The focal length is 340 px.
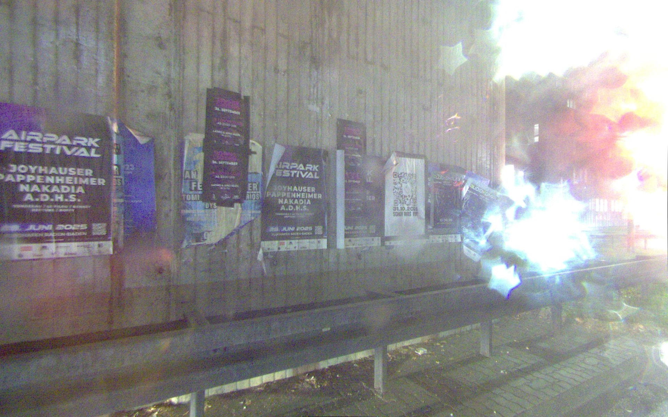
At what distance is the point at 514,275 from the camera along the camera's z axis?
23.2 feet

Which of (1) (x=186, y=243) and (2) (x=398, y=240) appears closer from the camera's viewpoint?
(1) (x=186, y=243)

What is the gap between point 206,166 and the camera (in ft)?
8.10

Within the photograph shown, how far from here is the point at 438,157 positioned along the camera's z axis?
3779mm

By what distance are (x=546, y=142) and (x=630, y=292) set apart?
1742 inches

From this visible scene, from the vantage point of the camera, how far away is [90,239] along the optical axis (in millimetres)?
2097

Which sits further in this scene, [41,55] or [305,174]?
[305,174]

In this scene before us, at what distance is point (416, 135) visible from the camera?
11.9 ft

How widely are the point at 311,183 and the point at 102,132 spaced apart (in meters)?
1.50

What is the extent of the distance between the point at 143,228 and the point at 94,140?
0.60 m

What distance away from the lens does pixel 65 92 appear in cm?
204

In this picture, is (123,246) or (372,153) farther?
(372,153)

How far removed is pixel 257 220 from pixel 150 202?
755 millimetres

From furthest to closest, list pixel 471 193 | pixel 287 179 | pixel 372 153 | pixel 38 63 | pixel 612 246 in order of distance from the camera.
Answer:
pixel 612 246 → pixel 471 193 → pixel 372 153 → pixel 287 179 → pixel 38 63

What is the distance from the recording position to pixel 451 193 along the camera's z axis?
3.92 metres

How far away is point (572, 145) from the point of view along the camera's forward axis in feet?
152

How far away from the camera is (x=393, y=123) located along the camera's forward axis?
3438mm

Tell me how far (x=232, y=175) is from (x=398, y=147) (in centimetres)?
173

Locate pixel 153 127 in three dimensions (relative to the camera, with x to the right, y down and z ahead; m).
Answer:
(-1.24, -0.54, 2.33)

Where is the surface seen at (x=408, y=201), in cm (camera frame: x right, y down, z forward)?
(75, -10, 354)

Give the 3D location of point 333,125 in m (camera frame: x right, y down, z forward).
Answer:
(-0.03, -0.73, 3.05)

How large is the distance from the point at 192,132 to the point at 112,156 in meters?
0.52

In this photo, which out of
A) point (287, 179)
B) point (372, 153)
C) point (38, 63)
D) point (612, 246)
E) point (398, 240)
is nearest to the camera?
point (38, 63)
